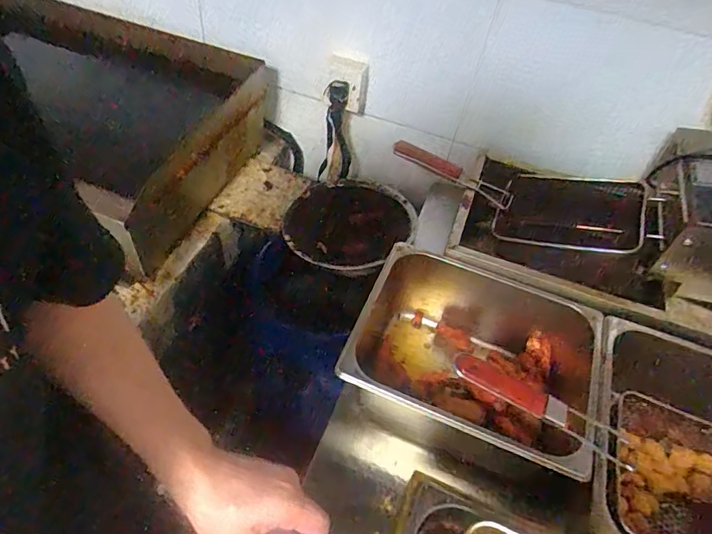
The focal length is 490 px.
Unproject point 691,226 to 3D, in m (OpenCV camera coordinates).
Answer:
(0.471, -0.056, 0.713)

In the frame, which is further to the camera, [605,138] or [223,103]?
[223,103]

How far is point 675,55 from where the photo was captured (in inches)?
28.27

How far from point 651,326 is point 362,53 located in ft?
2.179

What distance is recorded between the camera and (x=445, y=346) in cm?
83.1

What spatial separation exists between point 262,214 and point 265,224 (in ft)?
0.091

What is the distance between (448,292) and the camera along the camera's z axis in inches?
32.27

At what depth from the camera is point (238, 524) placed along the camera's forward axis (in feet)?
1.312

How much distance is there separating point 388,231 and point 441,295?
0.253 metres

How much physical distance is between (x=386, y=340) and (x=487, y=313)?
0.561 ft

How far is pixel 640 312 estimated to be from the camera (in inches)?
28.68

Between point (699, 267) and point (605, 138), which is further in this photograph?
point (605, 138)

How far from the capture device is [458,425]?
1.949ft

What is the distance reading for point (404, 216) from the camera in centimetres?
106.4

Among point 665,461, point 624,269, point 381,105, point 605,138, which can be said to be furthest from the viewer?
point 381,105

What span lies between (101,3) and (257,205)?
0.564 metres

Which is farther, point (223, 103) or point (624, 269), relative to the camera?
point (223, 103)

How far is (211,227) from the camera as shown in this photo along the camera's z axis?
38.73 inches

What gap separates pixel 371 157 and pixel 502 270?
473mm

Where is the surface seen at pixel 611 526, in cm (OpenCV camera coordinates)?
(28.4, 28.9, 55.9)

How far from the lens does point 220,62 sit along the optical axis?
1.014m

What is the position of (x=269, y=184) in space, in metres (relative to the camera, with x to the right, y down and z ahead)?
(-0.191, -0.181, 1.058)

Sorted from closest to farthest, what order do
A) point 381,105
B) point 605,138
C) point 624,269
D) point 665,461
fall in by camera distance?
point 665,461 → point 624,269 → point 605,138 → point 381,105
